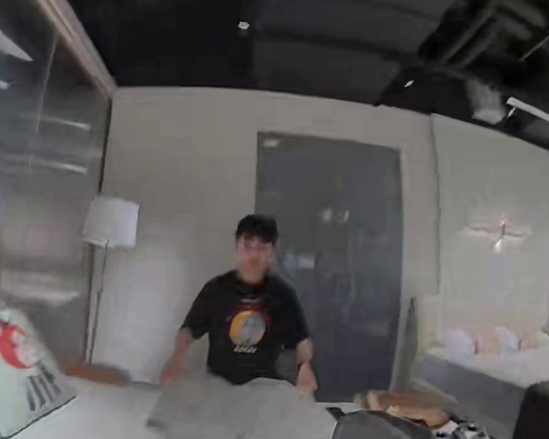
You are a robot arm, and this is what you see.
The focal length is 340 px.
- the point at (102, 329) z distance from camera: 2.55 m
- foreground pick, the point at (28, 142) vs the point at (131, 23): The point at (28, 142)
- real distance the point at (370, 242) to the point at (131, 23): 3.34 m
- point-to-point distance the point at (28, 142)–the point at (285, 156): 2.18 m
- straight-line distance the point at (294, 67) to the point at (102, 329): 2.84 m
